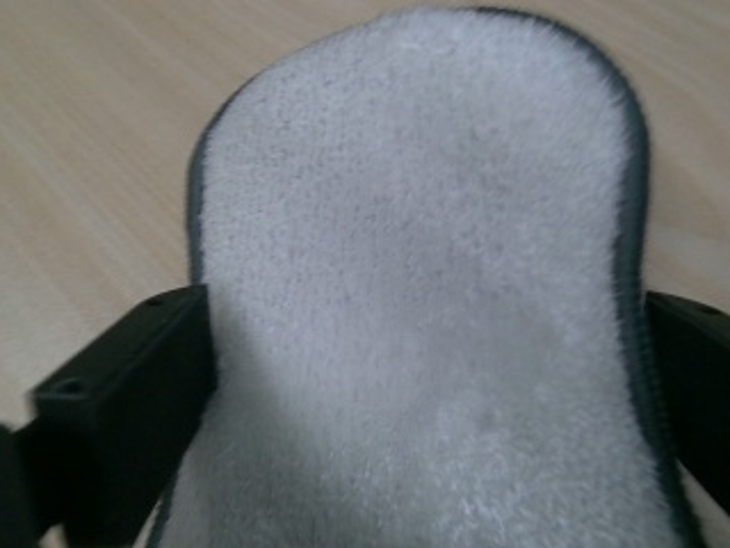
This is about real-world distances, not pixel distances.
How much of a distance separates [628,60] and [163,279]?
0.129 m

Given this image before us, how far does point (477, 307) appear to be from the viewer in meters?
0.091

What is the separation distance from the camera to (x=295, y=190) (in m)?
0.102

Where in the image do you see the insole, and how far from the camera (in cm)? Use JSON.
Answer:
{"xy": [414, 286], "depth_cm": 9.4}

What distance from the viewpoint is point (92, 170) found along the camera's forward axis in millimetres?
128

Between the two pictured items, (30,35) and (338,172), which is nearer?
(338,172)

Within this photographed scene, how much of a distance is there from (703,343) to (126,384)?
8.2 centimetres

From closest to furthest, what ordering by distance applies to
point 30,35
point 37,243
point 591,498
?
point 591,498 → point 37,243 → point 30,35

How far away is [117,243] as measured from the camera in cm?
12.0

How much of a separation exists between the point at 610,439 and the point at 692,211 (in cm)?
6.4

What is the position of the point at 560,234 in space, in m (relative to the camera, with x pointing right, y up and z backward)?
(0.037, 0.008, -0.094)

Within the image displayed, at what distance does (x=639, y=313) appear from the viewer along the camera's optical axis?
0.088 m

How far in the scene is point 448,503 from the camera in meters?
0.080

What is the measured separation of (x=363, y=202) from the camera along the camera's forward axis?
100 mm

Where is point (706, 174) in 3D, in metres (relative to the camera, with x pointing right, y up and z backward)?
(0.081, 0.024, -0.116)

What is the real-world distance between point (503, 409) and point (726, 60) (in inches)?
4.49

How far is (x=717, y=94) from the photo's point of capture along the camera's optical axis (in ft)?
0.405

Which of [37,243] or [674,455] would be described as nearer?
[674,455]
